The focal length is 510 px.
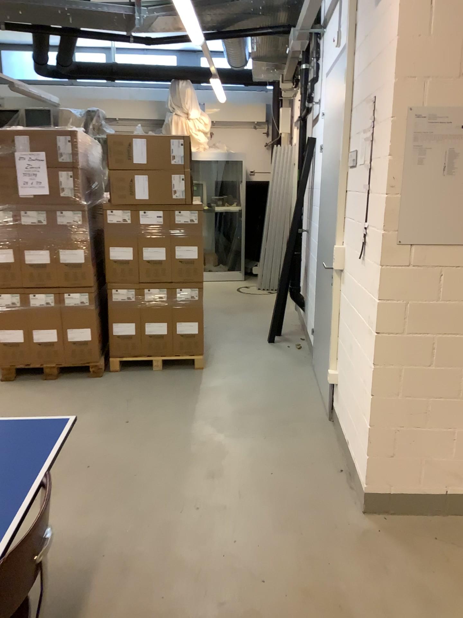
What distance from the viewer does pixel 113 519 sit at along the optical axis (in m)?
2.39

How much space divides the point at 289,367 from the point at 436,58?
9.35 ft

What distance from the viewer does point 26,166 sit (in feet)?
12.4

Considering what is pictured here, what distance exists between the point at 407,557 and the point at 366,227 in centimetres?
147

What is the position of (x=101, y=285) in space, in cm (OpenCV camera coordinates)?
(-101, -14, 403)

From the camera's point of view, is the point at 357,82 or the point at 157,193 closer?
the point at 357,82

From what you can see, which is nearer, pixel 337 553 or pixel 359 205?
pixel 337 553

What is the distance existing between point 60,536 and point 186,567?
0.60 meters

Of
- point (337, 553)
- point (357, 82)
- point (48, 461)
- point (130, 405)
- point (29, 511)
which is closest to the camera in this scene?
point (29, 511)

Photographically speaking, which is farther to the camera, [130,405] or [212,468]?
[130,405]

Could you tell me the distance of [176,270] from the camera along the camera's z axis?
13.6ft

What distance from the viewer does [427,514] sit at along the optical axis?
2412 millimetres

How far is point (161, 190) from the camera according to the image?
3.99 m

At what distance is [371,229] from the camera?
2256mm

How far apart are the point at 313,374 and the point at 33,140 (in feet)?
9.09

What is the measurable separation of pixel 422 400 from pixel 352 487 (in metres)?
0.65

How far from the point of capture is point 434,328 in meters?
2.22

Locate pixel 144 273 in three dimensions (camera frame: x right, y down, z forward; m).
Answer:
(-0.69, -0.24, 4.12)

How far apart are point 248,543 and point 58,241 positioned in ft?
8.67

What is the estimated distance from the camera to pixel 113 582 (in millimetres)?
2018

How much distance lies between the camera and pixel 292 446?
10.00ft

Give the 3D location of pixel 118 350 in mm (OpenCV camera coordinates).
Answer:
(-918, 390, 4199)

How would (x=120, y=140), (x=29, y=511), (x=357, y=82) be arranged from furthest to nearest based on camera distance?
(x=120, y=140), (x=357, y=82), (x=29, y=511)
